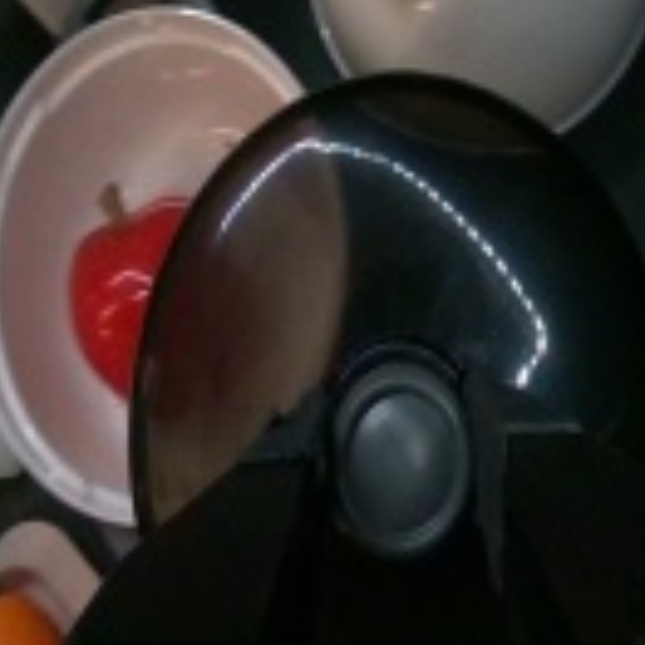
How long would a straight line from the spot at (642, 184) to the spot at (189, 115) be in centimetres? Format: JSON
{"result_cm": 15.7}
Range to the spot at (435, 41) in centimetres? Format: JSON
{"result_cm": 22.6}
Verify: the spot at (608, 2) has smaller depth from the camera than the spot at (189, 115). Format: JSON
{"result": true}
